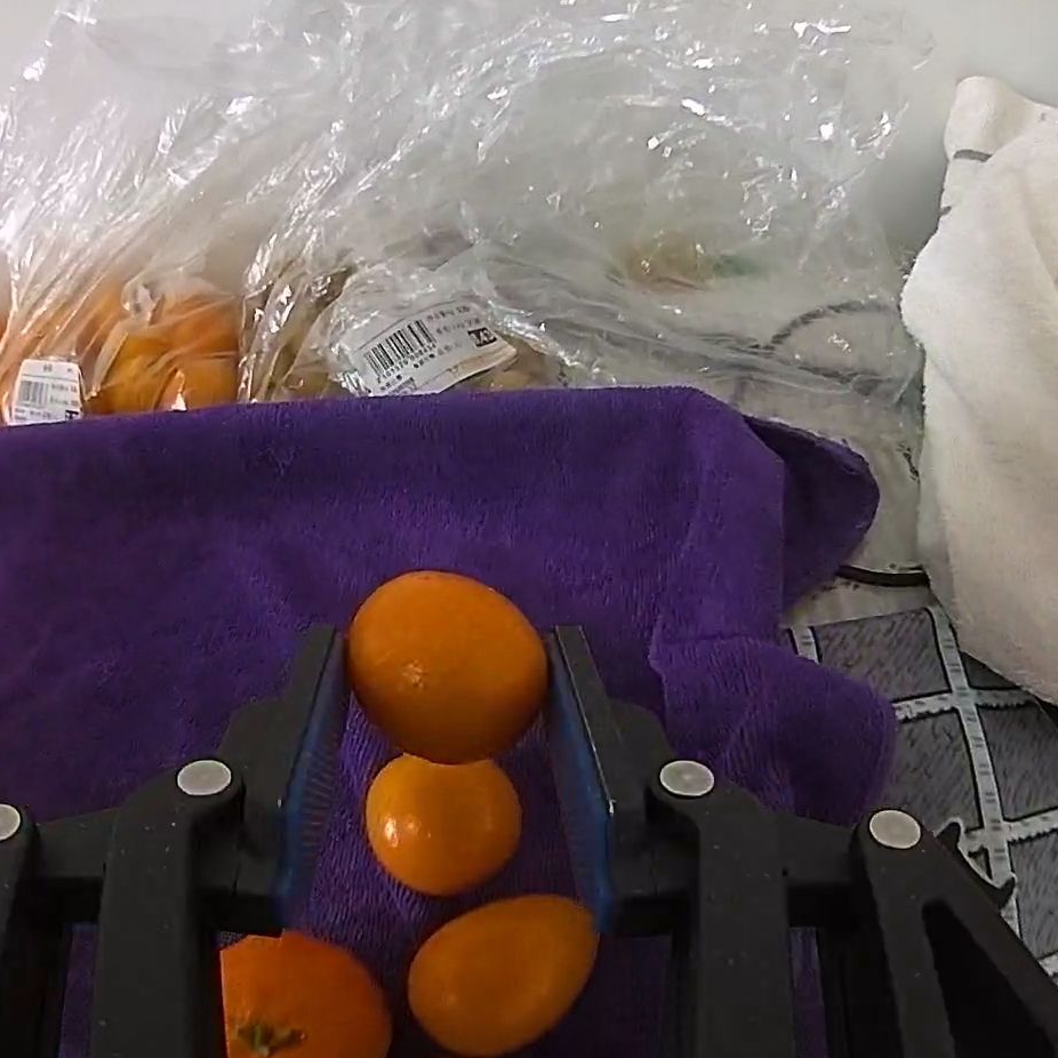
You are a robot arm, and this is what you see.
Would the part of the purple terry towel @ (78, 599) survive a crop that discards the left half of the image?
No

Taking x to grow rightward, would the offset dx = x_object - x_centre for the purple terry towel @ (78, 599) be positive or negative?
Negative

